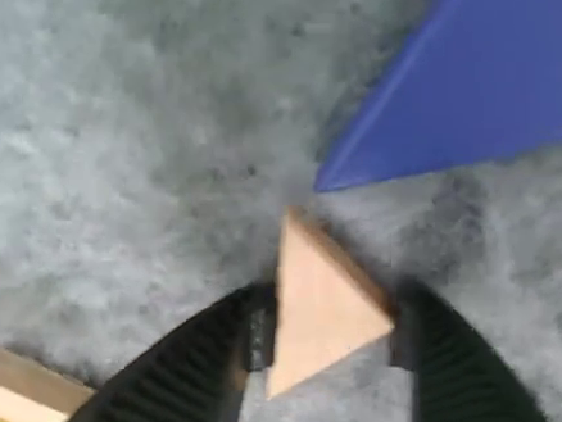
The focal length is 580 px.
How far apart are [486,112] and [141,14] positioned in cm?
5.8

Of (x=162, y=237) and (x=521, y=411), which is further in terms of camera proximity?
(x=162, y=237)

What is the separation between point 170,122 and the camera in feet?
0.345

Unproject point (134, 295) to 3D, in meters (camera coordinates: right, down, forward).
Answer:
(-0.031, 0.018, 0.125)

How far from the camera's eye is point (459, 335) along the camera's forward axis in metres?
0.103

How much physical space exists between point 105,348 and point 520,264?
92mm

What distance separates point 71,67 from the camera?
0.101 metres

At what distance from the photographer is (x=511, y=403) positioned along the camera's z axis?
8.8cm

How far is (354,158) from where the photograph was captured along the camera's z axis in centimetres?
9.7

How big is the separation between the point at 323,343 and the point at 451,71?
5.9 cm

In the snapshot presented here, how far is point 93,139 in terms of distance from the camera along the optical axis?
10.8 cm

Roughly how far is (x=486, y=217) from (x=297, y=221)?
37mm

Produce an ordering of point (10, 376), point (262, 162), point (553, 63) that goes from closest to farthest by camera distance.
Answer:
point (553, 63), point (262, 162), point (10, 376)

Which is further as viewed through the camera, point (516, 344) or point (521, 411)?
point (516, 344)

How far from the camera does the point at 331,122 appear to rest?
0.103 metres

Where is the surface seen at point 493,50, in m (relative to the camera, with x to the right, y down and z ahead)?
(0.032, -0.024, 0.086)

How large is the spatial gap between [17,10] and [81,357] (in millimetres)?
76

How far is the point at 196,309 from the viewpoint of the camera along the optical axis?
12.6 cm

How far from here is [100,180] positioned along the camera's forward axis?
4.41 inches

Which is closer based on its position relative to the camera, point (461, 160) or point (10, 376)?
point (461, 160)

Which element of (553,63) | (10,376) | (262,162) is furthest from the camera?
(10,376)

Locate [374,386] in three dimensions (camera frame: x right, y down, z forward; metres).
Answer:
(0.022, 0.041, 0.134)
